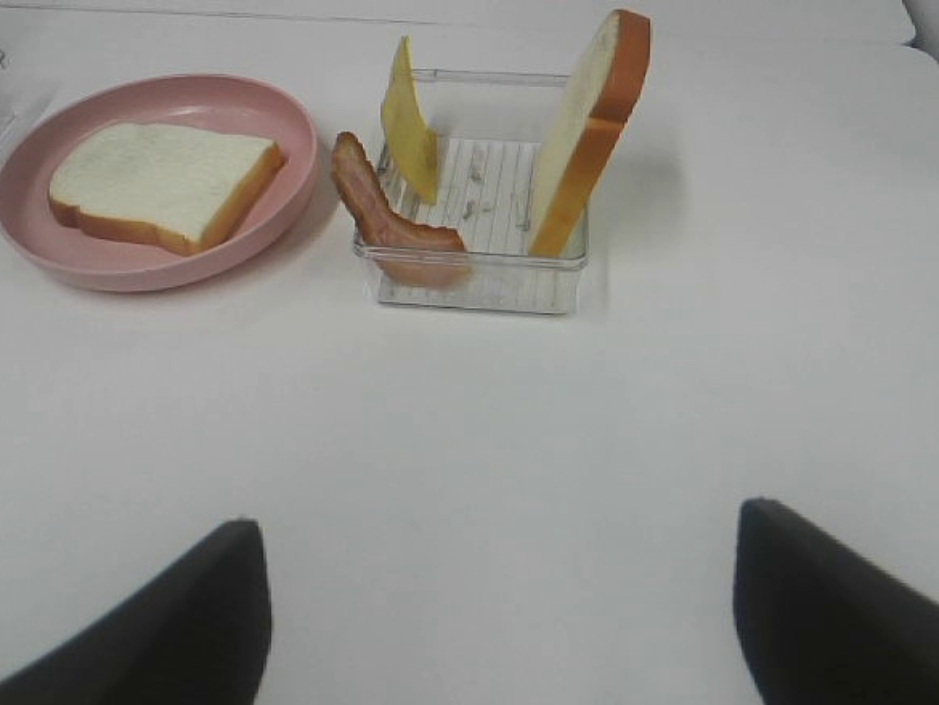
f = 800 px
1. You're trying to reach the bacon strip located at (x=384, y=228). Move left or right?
Left
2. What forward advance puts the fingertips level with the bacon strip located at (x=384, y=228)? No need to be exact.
35 cm
